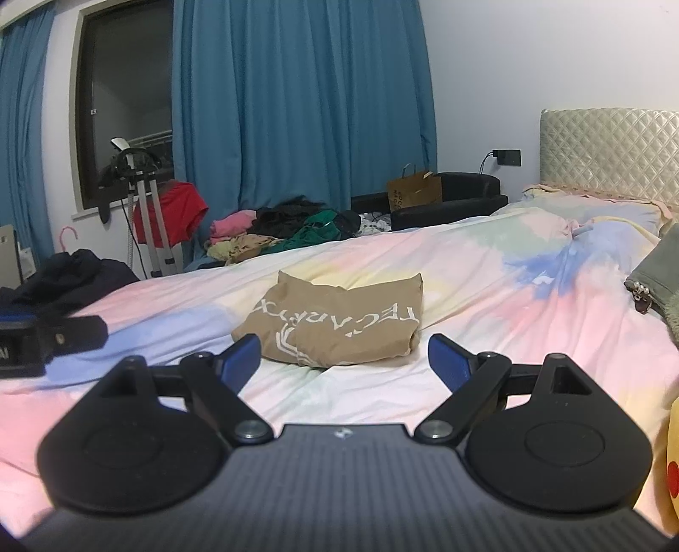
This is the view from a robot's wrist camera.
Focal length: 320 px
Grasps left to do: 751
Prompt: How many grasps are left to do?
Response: There are 751 grasps left to do.

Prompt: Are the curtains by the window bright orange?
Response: No, they are blue.

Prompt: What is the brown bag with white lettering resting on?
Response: The brown bag with white lettering is lying on the bed.

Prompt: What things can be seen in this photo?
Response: A bed with pastel bedding, a brown bag, curtains, a window, a pile of clothes, a dark armchair and a black gripper are in view.

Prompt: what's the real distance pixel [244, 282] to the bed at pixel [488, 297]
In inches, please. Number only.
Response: 18.2

